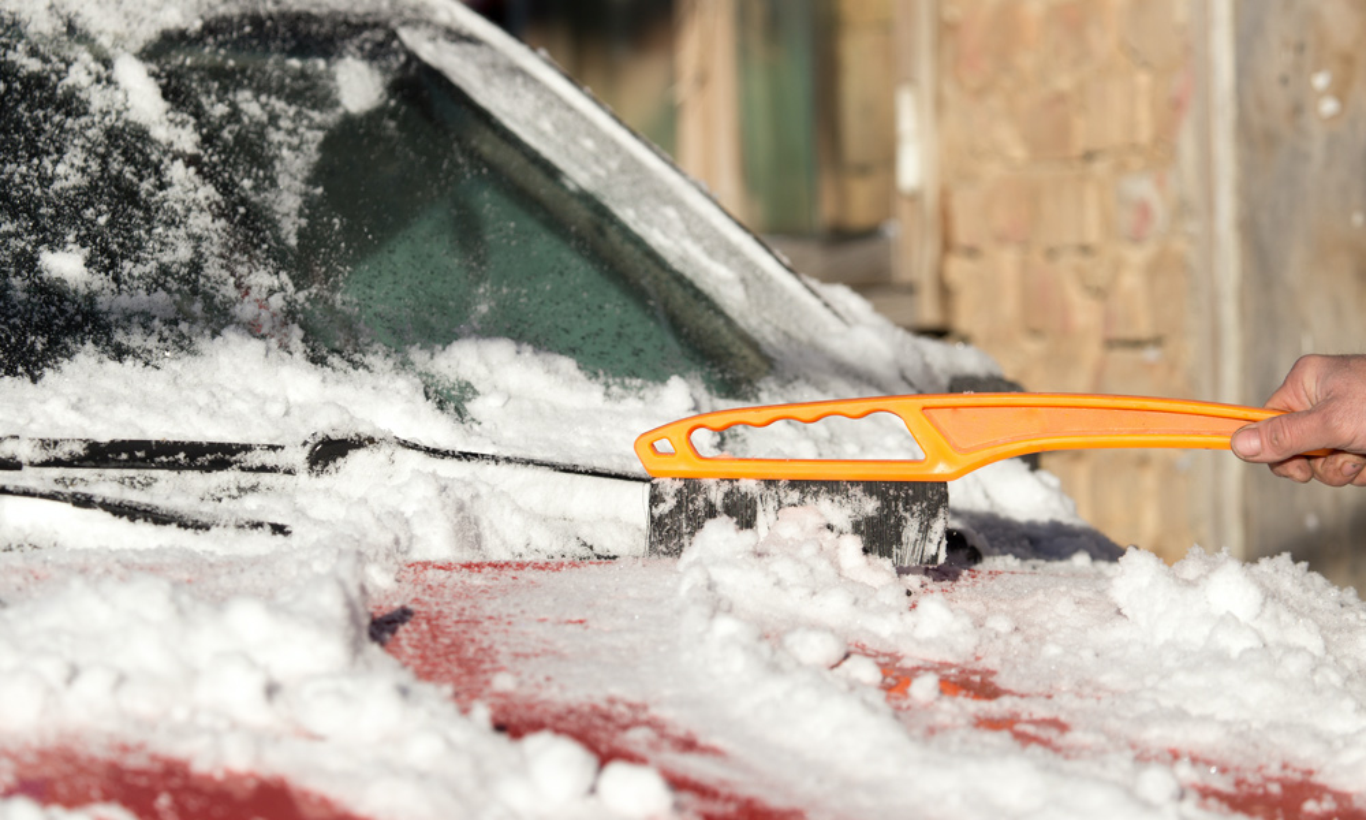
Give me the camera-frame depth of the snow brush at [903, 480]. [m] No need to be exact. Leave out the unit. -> 1.3
